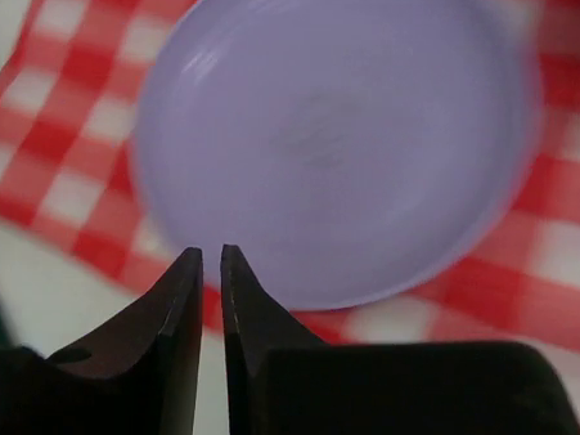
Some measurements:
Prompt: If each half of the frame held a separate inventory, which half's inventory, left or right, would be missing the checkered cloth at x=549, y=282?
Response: Left.

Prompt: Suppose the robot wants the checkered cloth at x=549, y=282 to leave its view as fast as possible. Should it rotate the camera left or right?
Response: Left.

